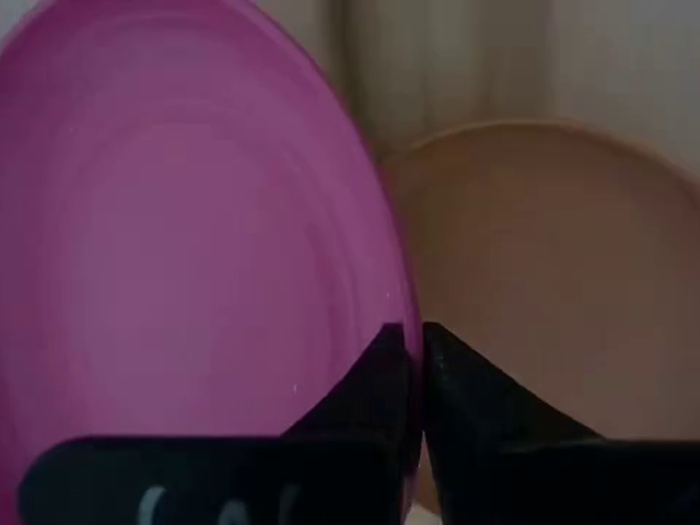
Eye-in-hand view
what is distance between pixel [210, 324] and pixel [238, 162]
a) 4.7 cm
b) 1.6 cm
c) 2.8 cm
a
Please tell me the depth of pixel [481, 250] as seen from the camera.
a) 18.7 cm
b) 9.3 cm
a
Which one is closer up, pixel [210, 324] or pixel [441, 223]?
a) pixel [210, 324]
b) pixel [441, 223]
a
